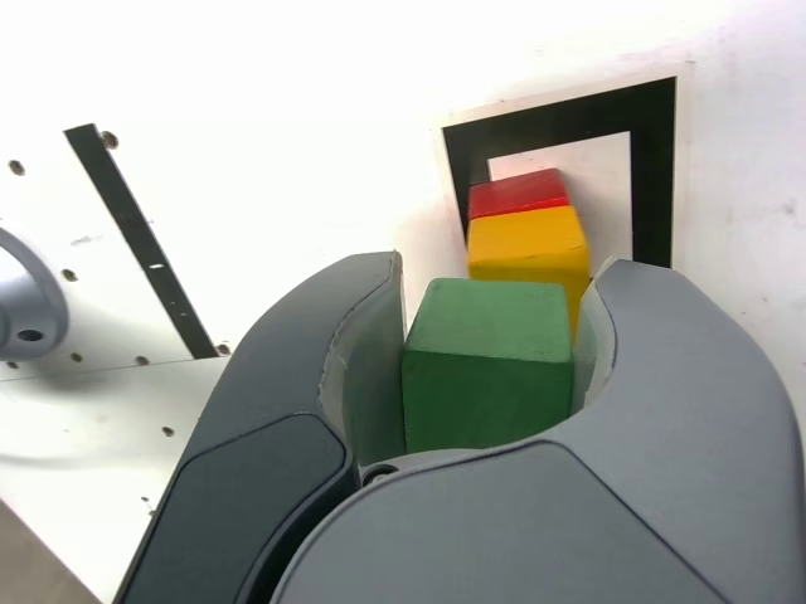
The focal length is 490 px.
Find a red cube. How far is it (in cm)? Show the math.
Position in the image: (519, 191)
Endpoints: (469, 201), (564, 186)
Size in the image = √((564 − 469)² + (201 − 186)²) = 96 px
Actual size ≈ 4.0 cm
Distance from the camera = focal length × actual size / size in the image = 490 × 4.0 / 96 = 20.4 cm
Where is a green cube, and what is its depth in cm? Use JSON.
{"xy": [488, 363], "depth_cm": 11.2}
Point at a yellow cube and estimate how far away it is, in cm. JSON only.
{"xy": [527, 243], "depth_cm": 17.3}
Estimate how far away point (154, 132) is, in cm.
24.5
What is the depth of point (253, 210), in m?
0.26
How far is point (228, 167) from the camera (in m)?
0.25
